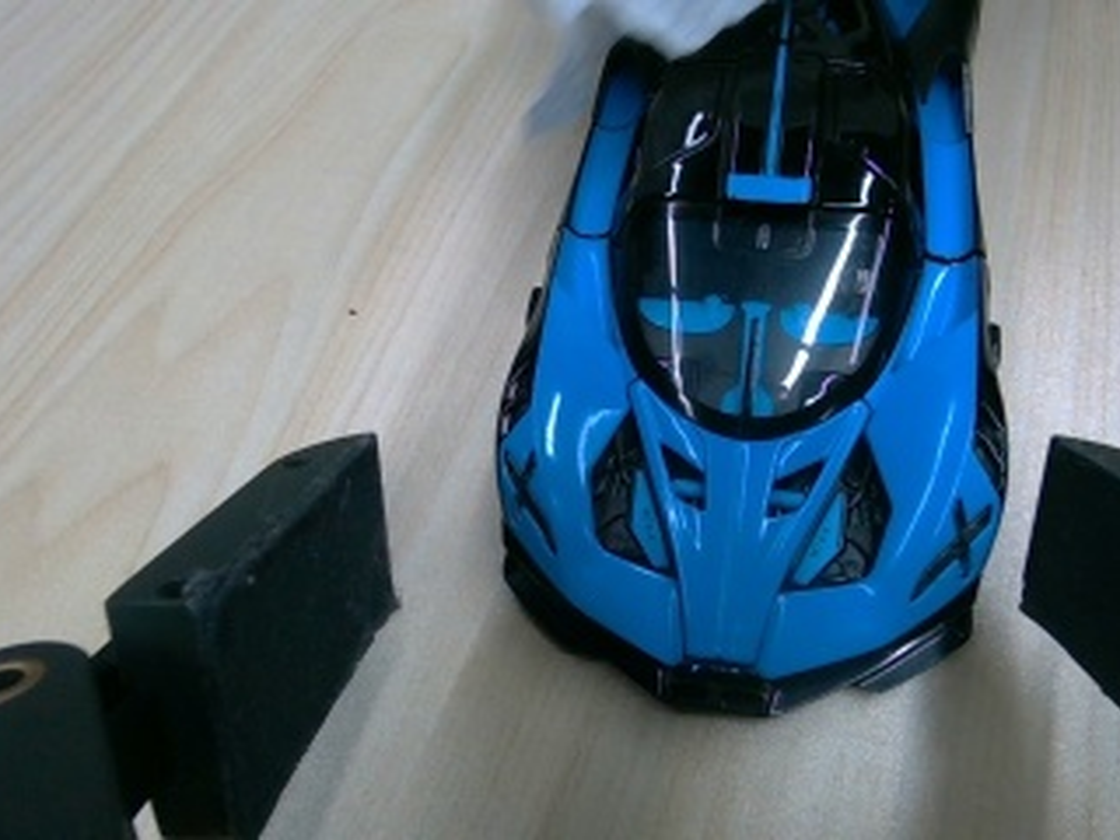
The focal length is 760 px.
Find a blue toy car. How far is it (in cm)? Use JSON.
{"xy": [750, 428], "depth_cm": 10.1}
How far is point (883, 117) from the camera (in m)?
0.098
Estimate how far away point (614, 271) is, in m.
0.111
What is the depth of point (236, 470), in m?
0.130
